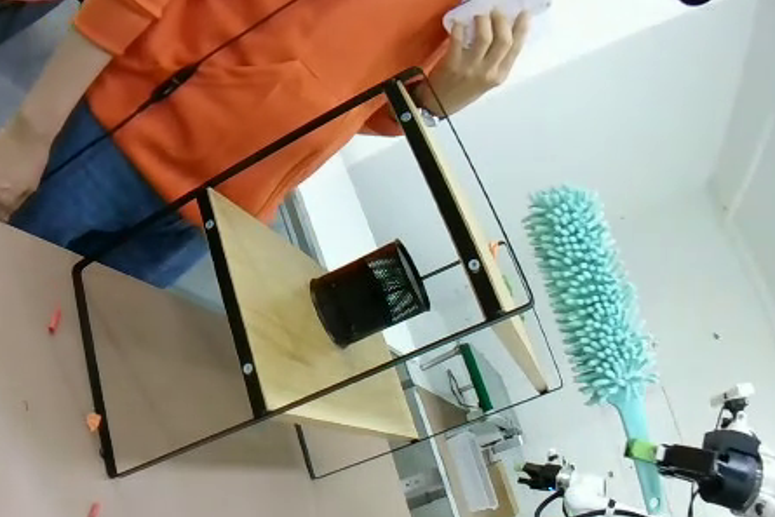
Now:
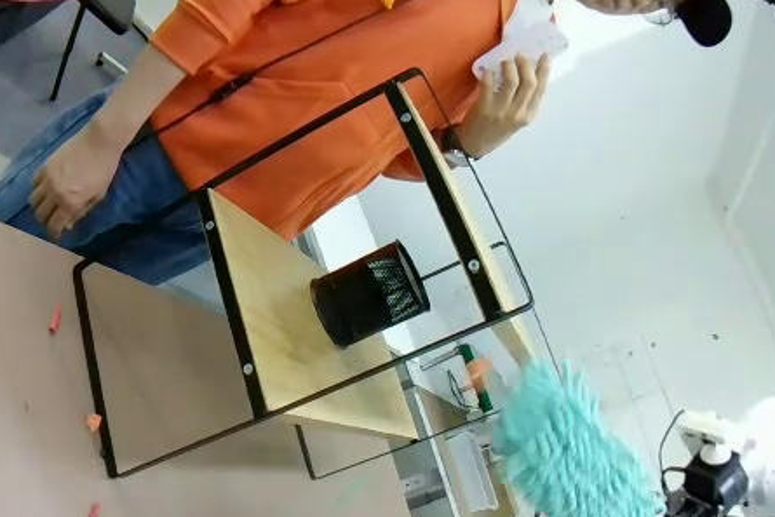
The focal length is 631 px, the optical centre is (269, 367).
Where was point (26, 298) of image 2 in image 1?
[26, 298]
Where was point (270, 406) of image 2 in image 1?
[270, 406]
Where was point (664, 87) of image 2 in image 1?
[664, 87]
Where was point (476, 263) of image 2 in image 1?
[476, 263]
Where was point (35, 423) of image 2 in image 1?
[35, 423]
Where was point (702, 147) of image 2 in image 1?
[703, 146]
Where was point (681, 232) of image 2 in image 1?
[682, 231]
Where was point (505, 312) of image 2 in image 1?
[506, 311]
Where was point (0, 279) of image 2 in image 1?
[0, 279]
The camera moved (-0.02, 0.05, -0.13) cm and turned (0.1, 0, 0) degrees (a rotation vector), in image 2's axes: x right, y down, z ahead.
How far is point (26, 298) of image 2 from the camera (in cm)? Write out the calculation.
Match in image 1: (26, 298)
Lens distortion: too large to triangulate
Depth ≈ 50.8 cm
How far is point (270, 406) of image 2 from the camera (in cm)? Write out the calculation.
Match in image 1: (270, 406)
Lens distortion: small
Without the rotation = (270, 406) rotated by (-0.1, 0, 0) degrees = (270, 407)
Shift in y = 407 - 406 = 1 px, too small to triangulate
Depth ≈ 45.7 cm
